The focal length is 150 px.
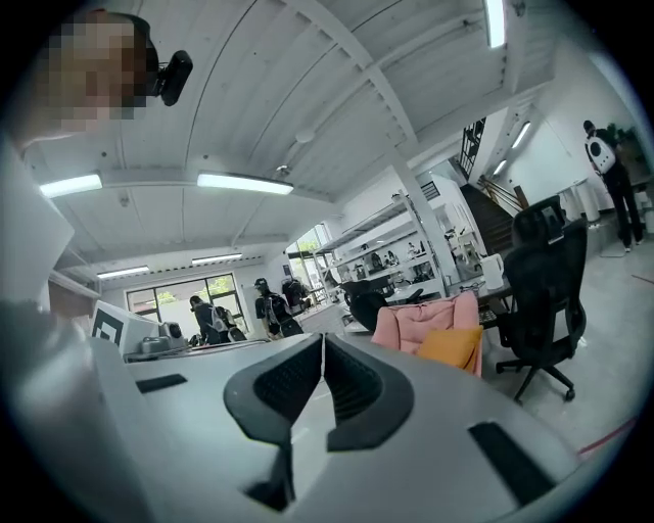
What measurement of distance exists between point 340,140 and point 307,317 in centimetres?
270.3

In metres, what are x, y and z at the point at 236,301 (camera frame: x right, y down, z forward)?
(-3.152, 1.492, 4.811)

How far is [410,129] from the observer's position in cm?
163.5

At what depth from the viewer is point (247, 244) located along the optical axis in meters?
3.651

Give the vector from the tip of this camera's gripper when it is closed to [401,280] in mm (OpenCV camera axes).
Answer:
(1389, 351, 2622)

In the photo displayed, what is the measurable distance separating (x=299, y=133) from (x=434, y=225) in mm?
2183

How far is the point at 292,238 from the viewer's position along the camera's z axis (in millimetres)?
4401

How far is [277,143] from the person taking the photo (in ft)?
5.150

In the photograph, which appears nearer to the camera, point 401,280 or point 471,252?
point 401,280

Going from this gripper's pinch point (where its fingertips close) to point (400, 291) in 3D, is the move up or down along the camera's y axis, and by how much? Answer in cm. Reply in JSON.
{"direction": "down", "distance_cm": 48.7}

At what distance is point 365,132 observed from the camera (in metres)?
1.782

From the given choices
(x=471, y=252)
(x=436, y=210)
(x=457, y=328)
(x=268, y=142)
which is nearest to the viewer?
(x=457, y=328)

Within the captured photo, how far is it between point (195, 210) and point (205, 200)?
1.022 ft

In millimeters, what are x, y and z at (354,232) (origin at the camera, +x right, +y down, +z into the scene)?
(473, -473, 2700)

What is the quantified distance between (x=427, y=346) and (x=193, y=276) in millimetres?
5787

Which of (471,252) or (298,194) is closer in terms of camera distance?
(298,194)

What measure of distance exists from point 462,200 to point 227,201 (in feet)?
16.868

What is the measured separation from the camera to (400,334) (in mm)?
916

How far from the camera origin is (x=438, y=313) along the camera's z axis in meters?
0.752

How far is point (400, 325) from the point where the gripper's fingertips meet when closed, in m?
1.038

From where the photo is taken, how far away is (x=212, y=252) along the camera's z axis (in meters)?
3.524

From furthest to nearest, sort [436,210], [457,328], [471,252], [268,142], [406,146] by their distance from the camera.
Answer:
1. [436,210]
2. [471,252]
3. [406,146]
4. [268,142]
5. [457,328]

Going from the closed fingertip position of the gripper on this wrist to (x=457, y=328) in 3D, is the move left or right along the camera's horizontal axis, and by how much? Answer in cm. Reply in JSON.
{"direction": "right", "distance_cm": 69.5}

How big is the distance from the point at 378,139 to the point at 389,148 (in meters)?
0.404

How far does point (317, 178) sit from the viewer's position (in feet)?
8.289

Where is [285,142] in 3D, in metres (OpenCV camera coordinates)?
(-0.512, -1.426, 1.594)

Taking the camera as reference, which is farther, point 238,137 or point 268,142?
point 268,142
